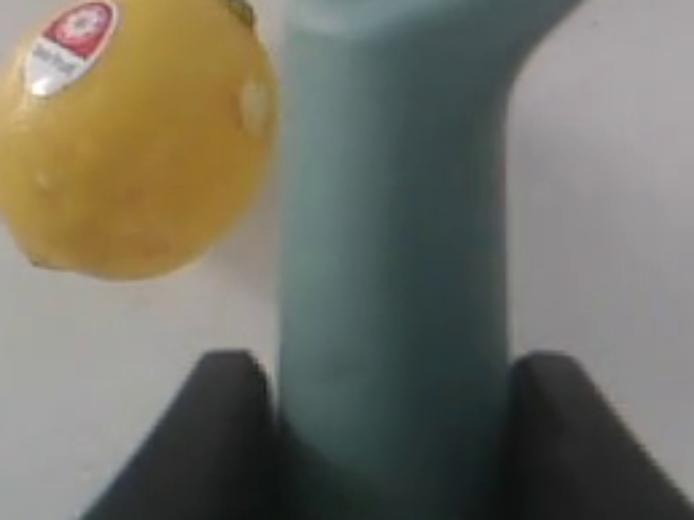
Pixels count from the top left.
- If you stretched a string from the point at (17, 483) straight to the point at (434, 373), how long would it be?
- They're about 0.233 m apart.
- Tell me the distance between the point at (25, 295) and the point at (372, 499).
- I'd say 0.221 m.
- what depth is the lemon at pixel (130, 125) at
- It's 0.250 m away.
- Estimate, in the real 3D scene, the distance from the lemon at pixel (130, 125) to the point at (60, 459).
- About 0.101 m.
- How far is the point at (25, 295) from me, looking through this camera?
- Maybe 0.314 m.
